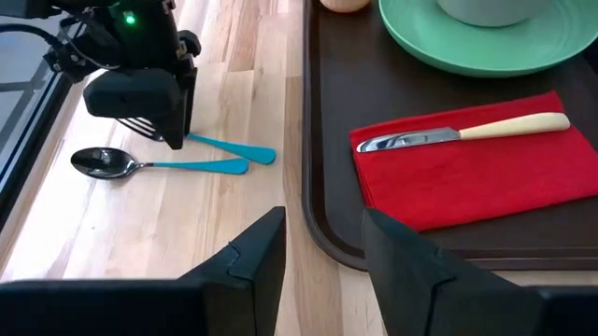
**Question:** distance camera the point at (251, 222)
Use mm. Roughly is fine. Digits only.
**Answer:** 302

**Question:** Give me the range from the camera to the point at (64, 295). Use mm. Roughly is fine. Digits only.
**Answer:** 34

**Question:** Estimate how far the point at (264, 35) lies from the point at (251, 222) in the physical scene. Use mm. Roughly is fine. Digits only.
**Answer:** 283

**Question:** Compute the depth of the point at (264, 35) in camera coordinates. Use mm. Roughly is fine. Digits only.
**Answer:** 439

